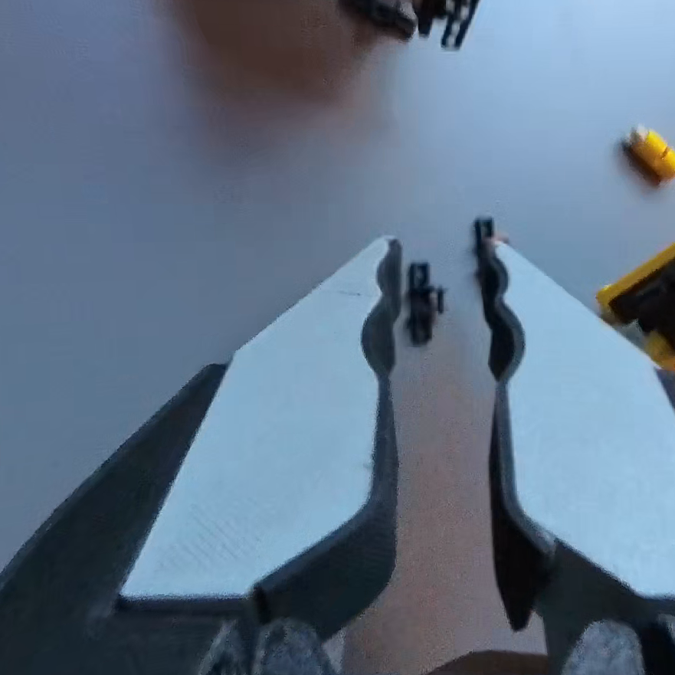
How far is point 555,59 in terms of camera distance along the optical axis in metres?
0.179

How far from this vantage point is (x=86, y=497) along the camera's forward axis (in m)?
0.081

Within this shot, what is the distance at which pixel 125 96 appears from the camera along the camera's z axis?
15.0cm

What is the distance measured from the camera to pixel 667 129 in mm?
187

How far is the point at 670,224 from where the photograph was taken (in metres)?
0.184

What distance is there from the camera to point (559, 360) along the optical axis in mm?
92

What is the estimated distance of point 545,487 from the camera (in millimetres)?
73
